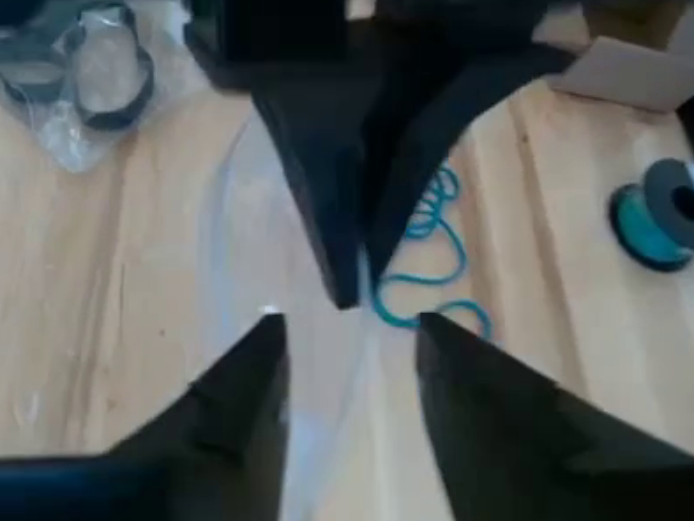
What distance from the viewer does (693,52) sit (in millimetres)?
402

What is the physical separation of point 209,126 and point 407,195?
23.6cm

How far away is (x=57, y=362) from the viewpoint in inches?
10.39

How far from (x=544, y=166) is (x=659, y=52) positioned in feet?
0.362

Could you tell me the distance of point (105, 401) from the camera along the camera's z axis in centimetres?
26.4

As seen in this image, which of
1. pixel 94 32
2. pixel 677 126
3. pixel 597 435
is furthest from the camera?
pixel 677 126

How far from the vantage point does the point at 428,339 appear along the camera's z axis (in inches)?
3.78

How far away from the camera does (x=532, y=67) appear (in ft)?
0.388

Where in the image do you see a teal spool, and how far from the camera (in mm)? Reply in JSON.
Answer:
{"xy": [661, 212], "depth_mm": 373}

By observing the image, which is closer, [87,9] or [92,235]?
[92,235]

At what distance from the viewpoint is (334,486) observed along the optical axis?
0.915ft

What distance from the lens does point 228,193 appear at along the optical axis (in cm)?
32.6

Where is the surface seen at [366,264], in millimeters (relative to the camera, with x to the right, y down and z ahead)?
(5, 1, 146)

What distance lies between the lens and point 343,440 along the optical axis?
28.9 cm

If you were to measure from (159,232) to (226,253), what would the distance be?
3.8cm

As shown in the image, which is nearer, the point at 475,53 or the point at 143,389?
the point at 475,53

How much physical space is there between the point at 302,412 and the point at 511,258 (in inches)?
6.49

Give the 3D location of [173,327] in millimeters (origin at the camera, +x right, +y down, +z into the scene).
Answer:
(-88, 34, 287)
